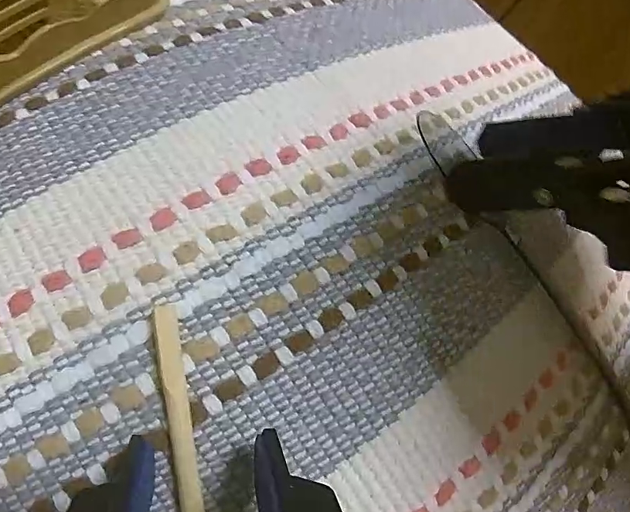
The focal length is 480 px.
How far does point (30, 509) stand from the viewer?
0.097 meters

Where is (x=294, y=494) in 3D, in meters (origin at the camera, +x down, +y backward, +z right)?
(0.048, -0.088, -0.003)

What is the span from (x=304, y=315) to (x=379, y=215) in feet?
0.160

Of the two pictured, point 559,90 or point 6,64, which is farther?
point 559,90

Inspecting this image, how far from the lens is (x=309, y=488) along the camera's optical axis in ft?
0.297

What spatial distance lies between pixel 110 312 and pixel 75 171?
5.1 centimetres

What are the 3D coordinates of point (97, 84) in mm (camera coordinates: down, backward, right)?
(-67, -157, -77)

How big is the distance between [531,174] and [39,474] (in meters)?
0.168

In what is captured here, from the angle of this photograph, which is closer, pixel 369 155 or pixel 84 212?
pixel 84 212

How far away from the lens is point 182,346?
0.129 metres

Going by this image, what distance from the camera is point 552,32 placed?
0.723 meters

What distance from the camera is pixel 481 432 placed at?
150 mm

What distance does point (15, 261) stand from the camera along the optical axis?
123 millimetres

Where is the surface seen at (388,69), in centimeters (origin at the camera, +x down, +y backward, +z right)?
(-8.6, -20.7, 3.7)

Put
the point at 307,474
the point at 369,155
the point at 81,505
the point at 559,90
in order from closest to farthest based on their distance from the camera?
the point at 81,505 < the point at 307,474 < the point at 369,155 < the point at 559,90

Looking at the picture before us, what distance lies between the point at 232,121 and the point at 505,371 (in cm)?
13.3

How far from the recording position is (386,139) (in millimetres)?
186

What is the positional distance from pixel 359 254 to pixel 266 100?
0.069m

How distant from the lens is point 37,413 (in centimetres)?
10.8

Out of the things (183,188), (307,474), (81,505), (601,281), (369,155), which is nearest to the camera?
(81,505)

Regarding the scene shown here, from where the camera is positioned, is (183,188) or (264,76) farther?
(264,76)

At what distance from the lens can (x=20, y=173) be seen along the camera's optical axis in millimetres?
135

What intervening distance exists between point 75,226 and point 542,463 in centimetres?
18.4
